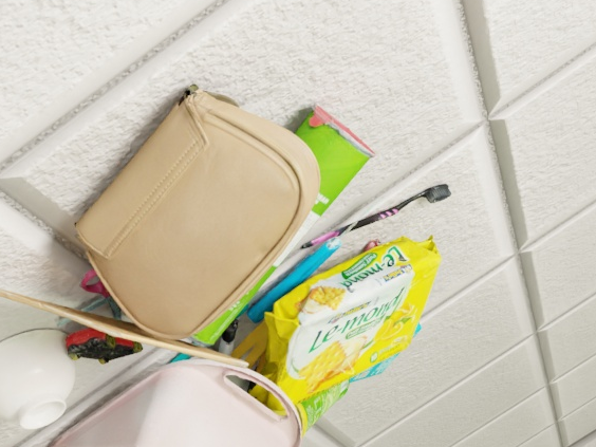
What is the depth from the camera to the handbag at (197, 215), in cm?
80.9
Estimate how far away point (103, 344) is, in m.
0.989
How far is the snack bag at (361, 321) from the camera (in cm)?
111.4
